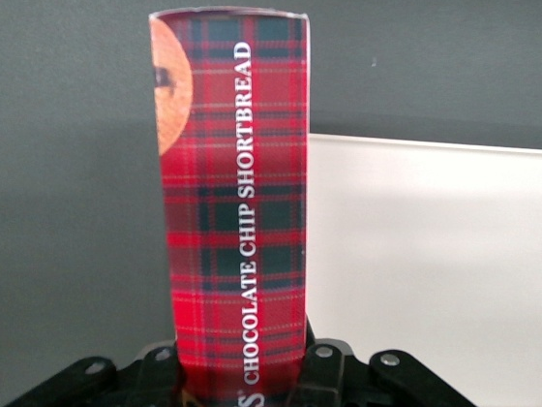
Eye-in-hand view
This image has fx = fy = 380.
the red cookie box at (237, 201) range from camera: 11 centimetres
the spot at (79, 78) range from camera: 28 centimetres
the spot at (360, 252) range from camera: 32 centimetres
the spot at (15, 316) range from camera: 32 centimetres
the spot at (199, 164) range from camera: 11 centimetres
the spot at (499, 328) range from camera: 34 centimetres
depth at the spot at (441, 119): 30 centimetres
